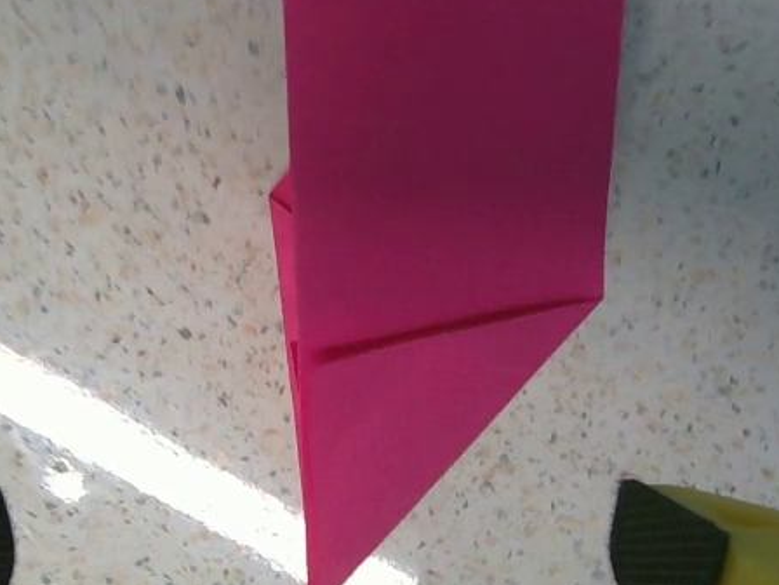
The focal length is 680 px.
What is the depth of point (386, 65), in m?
0.173
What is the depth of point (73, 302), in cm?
22.0
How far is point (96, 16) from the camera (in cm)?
21.3
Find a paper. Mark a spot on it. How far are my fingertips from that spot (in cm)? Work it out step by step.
Where the fingertips would meet: at (313, 519), depth ≈ 9.3 cm
Paper: at (437, 206), depth ≈ 18.8 cm
Ahead = object depth - fingertip depth = 18.8 - 9.3 = 9.5 cm
Right of the fingertips ≈ 3.5 cm
Down from the fingertips ≈ -5.1 cm
Straight-line distance = sqrt(ahead^2 + right^2 + down^2) = sqrt(9.5^2 + 3.5^2 + (-5.1)^2) = 11.3 cm
